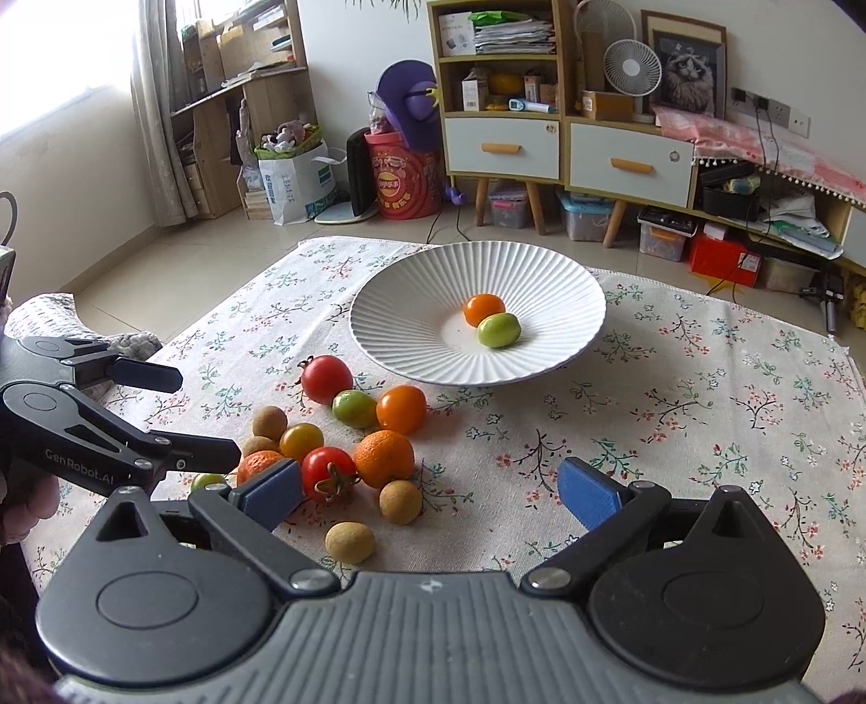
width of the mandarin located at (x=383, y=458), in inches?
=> About 1.4 inches, judging by the image.
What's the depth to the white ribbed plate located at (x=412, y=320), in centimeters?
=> I'd say 34.9 centimeters.
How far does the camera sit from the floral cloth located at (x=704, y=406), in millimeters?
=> About 260 millimeters from the camera.
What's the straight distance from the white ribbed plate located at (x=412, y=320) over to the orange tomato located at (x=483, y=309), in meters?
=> About 0.063 meters.
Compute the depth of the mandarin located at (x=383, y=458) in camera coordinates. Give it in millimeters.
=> 230 millimeters or so.
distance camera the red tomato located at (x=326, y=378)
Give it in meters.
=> About 0.293 meters.
